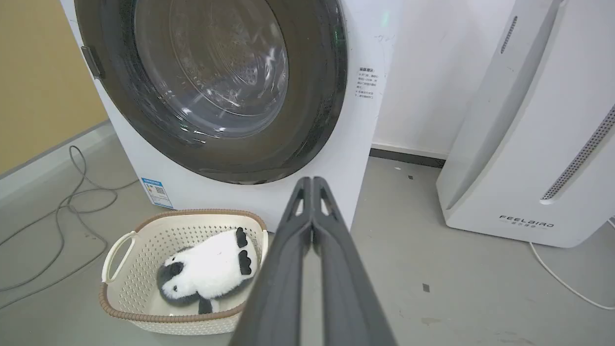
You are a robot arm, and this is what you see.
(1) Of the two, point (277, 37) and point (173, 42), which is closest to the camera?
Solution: point (277, 37)
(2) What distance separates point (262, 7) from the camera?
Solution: 14.4 in
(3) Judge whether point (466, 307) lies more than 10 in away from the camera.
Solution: yes
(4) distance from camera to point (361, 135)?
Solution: 17.1 in
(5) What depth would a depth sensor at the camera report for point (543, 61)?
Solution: 16.6 in
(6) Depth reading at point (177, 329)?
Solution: 17.1 in
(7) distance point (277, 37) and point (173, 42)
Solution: 8.7 in
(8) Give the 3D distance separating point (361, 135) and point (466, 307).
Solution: 19.8 in
